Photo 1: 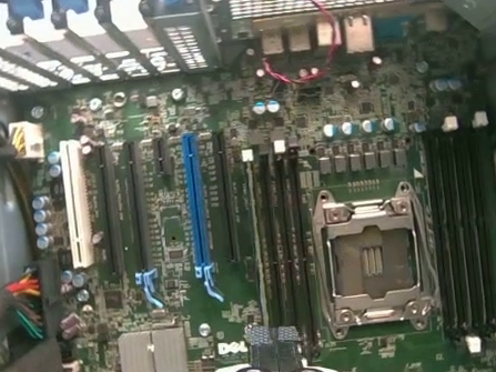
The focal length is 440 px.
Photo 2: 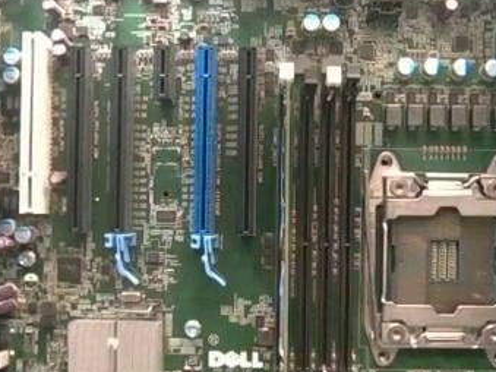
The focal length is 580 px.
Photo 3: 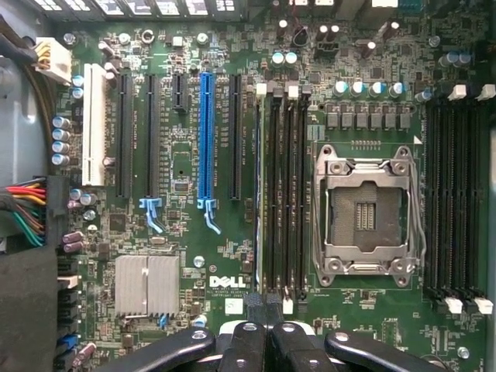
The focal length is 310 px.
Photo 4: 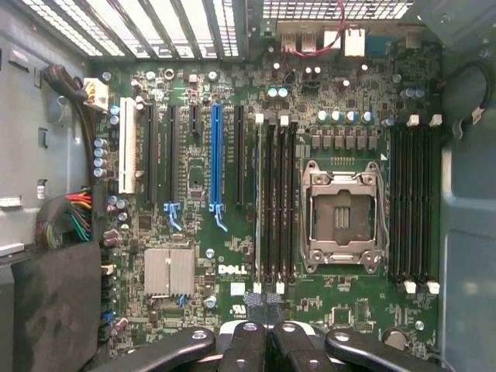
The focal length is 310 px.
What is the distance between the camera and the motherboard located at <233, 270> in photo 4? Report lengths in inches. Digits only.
11.2

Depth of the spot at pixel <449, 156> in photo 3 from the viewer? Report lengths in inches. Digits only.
8.7

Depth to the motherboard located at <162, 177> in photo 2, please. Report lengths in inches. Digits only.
11.3

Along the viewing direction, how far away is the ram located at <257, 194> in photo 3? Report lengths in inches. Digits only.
8.8

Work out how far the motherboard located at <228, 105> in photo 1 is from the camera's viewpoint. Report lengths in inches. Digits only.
12.0

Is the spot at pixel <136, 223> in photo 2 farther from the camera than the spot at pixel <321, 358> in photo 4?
Yes.

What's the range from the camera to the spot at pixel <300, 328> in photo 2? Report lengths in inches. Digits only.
10.9

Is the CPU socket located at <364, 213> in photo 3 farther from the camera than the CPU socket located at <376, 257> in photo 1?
No.

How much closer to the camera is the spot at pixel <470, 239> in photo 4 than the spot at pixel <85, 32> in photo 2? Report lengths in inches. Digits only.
1.8

